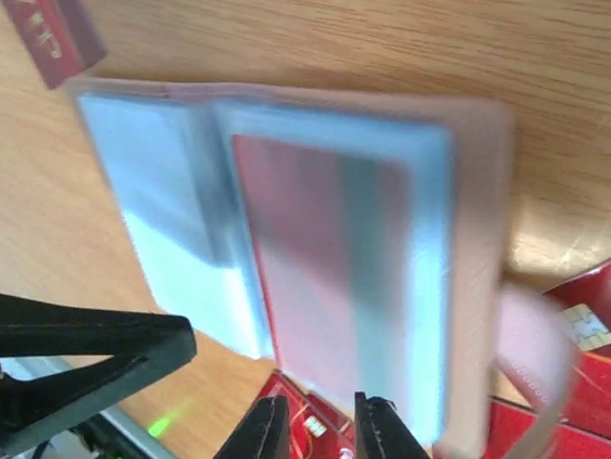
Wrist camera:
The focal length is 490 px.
Measured from the camera, the spot at pixel <456, 384> is 12.7 centimetres away.
The distance from the camera to the spot at pixel <511, 241> is 10.6 centimetres.
The z-distance from the camera to the spot at pixel <210, 250> is 16.0 centimetres.
